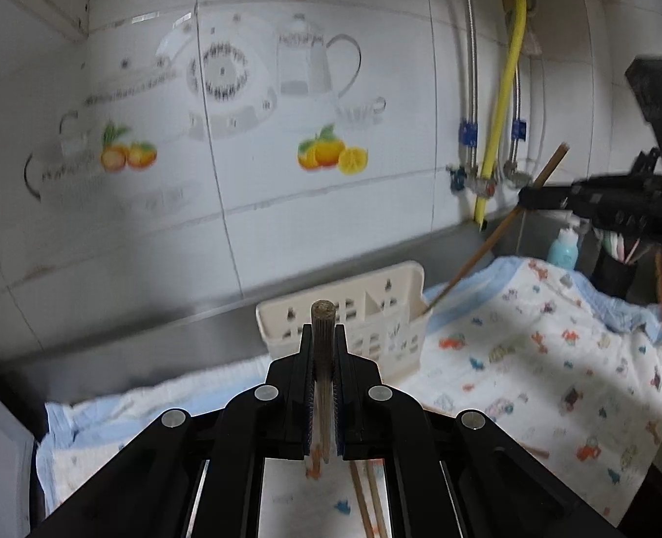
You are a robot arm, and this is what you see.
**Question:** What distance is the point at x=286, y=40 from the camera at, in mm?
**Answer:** 265 mm.

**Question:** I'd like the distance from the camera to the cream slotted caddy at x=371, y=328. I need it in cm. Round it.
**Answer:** 30 cm.

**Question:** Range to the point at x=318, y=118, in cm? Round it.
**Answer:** 33 cm.

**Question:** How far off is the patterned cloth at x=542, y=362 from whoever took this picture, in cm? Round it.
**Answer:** 36 cm.

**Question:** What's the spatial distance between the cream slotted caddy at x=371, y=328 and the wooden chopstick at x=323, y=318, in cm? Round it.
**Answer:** 18 cm.

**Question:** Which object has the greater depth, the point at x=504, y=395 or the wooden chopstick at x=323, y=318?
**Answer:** The point at x=504, y=395.

